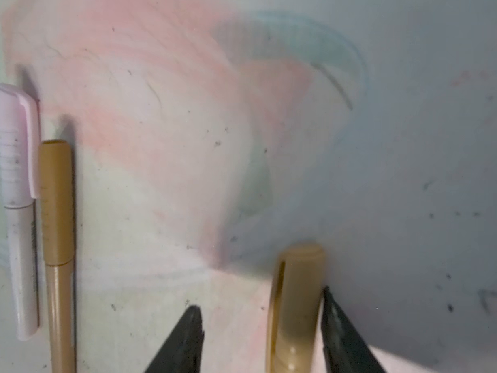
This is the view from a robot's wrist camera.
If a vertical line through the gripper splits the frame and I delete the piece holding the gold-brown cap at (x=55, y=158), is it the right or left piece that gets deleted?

left

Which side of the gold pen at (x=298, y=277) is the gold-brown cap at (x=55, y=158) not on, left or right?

right

